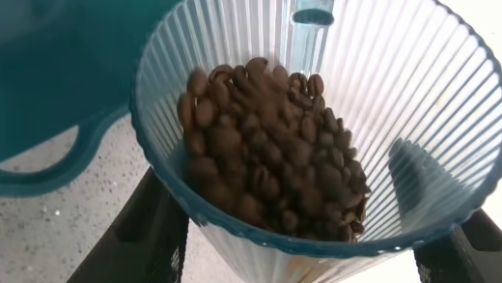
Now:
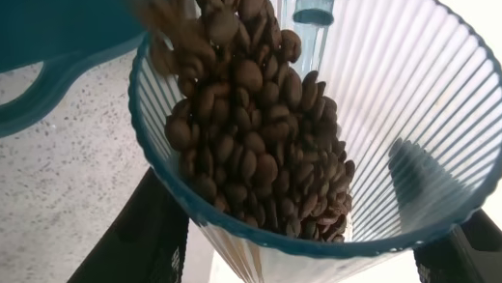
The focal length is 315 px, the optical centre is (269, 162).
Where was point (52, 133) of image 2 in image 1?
[115, 191]
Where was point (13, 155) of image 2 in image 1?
[88, 213]
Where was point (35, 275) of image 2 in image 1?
out of view
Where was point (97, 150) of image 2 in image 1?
hidden
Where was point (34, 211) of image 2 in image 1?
hidden
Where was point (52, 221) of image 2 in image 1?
hidden
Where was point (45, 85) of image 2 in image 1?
[84, 141]
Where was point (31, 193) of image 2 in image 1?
hidden
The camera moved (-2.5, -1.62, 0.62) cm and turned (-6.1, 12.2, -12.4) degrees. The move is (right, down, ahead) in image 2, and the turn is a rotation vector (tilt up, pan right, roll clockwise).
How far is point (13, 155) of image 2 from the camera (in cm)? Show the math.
In image 1: (88, 213)
Lens distortion: small
Corrected for the turn = (88, 213) rotated by (6.1, -12.2, 12.4) degrees = (-18, 130)
Parallax in x = -18 − 13 = -31 px
Pixels from centre = -18 − 269 = -287 px
Depth = (focal length × move right − pixels from centre × move ahead) / parallax = (315 × (-2.5) − (-287) × 0.62) / (-31) = (-787.5 − (-177.94)) / (-31) = -609.56 / (-31) = 19.7 cm
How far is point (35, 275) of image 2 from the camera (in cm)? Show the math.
In image 1: out of view, so can't triangulate
Depth ≈ 27.9 cm
